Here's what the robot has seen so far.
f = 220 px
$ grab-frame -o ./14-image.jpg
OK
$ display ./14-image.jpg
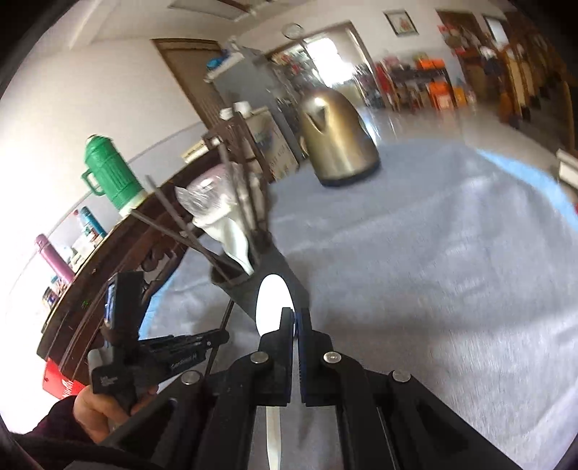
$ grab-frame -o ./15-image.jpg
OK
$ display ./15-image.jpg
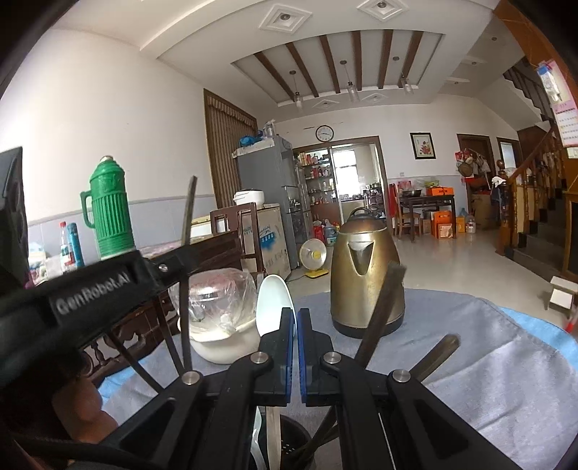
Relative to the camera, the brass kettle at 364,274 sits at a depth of 355 millimeters.
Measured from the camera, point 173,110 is 1596 millimeters away.
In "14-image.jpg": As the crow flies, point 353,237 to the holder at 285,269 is 134 millimeters.
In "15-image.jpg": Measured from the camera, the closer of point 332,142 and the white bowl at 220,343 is the white bowl at 220,343.
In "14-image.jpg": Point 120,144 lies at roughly 1162 millimeters from the camera.
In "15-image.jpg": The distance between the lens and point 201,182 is 2084 millimeters.
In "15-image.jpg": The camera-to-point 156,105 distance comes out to 1381 millimeters.
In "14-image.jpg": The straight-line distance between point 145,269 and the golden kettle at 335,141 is 536 millimeters.
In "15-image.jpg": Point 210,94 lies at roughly 2136 millimeters from the camera.
